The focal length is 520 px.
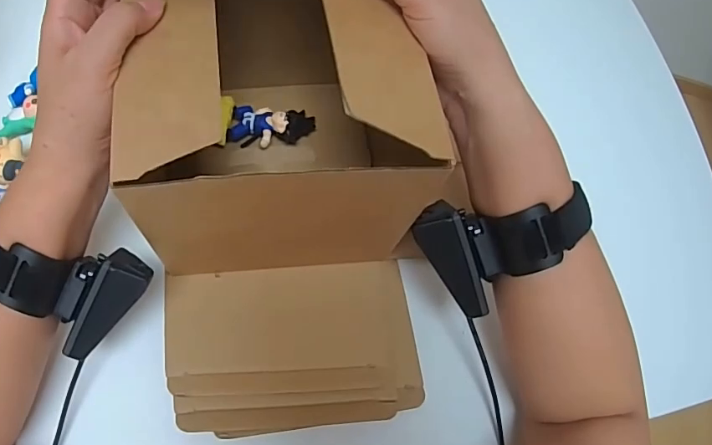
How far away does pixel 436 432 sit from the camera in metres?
0.34

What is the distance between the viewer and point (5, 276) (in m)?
0.22

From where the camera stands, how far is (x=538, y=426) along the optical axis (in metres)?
0.31

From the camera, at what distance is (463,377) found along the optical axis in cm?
35.4

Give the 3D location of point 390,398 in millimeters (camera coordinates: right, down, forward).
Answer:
(26, 117, 334)

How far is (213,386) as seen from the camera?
31.5cm

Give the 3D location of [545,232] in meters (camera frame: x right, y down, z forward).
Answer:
(0.104, 0.003, 0.270)

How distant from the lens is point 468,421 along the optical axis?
344mm

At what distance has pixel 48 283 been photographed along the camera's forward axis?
0.781ft

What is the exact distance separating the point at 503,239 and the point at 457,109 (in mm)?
75

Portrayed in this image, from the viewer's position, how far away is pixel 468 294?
0.31m

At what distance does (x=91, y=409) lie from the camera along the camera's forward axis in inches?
11.69

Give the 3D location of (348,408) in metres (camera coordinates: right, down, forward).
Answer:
(-0.002, 0.121, 0.325)
